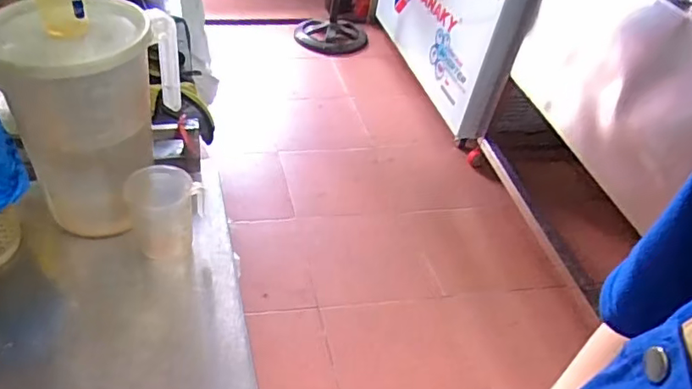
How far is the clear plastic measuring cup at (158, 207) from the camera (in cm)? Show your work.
Edge pixels: (163, 165), (163, 260)
Real size ≈ 11.9 cm
Apparent size = 260 - 165 = 95 px
Focal length ≈ 540 px
Distance = focal length × real size / apparent size = 540 × 11.9 / 95 = 67.6 cm
